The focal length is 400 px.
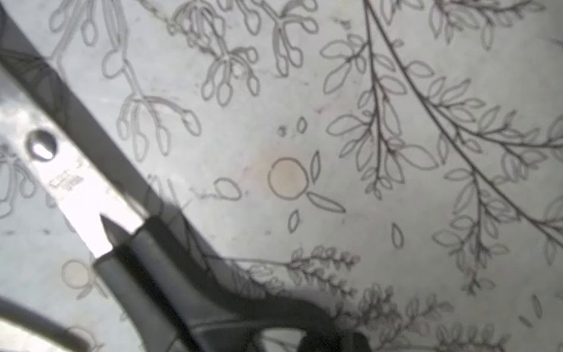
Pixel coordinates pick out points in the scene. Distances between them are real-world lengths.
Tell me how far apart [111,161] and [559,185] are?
0.100 meters

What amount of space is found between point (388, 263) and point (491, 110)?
0.040 metres

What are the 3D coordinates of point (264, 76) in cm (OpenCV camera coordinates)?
(-0.3, -2.0, 8.5)

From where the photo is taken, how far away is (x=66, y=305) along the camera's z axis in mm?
107

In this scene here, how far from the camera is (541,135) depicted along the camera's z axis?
81 mm

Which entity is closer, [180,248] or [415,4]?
[415,4]

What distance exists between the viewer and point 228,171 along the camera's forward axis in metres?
0.092

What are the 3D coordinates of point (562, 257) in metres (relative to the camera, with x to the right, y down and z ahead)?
(0.065, 0.018, 0.088)

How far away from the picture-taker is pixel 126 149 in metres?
0.094

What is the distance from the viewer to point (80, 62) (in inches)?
3.52

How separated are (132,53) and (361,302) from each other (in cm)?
7.4

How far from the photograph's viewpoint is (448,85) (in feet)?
0.264

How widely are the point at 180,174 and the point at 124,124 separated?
0.052ft

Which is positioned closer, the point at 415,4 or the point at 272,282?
the point at 415,4

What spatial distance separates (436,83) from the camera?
0.265 ft

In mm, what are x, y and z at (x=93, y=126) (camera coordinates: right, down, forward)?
(-41, -11, 93)

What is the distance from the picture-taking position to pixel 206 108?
0.291ft

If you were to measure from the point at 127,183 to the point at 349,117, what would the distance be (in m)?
0.052

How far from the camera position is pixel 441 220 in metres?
0.089

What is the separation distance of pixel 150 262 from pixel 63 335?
0.103 ft
